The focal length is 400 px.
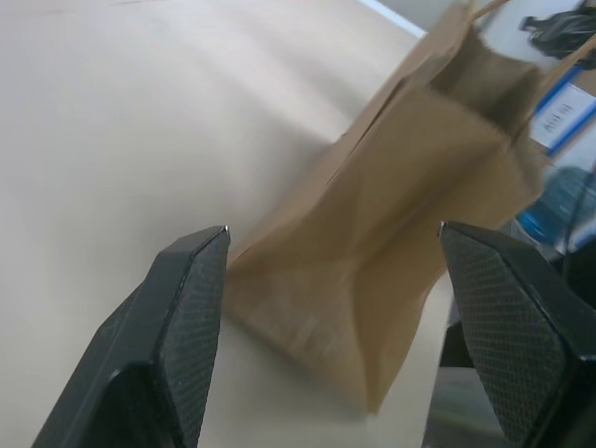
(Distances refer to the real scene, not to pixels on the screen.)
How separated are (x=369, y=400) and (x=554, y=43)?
31.5 cm

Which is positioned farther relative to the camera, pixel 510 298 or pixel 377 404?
pixel 377 404

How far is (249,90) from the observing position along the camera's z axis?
0.35 metres

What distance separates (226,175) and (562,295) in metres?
0.22

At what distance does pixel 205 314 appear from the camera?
7.8cm

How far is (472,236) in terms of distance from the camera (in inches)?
3.45

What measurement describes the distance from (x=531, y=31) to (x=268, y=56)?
0.24 meters

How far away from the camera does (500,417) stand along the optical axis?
0.07 m

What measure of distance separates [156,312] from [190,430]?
22 millimetres

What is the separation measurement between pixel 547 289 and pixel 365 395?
14.1 cm

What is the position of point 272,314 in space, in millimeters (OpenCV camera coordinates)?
(-12, 43, 190)

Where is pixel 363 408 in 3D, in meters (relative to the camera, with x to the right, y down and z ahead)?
(0.031, 0.086, 0.187)

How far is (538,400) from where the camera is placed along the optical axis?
0.204 ft

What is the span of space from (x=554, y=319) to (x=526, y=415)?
0.058 ft

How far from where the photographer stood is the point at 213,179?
25.7 centimetres

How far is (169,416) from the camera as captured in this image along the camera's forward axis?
0.06 metres

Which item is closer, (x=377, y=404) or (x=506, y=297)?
(x=506, y=297)

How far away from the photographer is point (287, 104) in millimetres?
361

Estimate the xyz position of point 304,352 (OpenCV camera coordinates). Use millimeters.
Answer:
(3, 60, 187)

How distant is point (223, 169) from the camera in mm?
268
